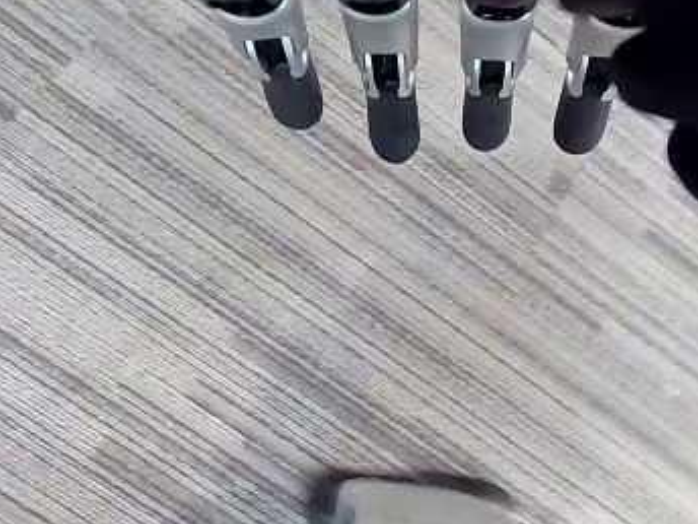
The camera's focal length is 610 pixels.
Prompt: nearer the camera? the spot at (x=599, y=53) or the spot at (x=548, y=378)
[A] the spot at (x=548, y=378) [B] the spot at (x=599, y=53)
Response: [B]

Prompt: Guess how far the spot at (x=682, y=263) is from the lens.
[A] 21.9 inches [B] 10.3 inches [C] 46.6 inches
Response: [A]

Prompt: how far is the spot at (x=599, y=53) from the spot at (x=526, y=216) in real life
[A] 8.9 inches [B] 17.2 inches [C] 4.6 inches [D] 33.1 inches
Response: [B]

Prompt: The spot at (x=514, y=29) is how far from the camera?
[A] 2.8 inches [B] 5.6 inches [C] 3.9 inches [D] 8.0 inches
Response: [B]

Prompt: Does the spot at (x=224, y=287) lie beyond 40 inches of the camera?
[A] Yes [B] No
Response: [B]

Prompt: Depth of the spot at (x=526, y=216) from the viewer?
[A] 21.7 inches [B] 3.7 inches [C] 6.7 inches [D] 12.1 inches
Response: [A]

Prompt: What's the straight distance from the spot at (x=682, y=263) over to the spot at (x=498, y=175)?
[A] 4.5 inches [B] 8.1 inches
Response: [B]

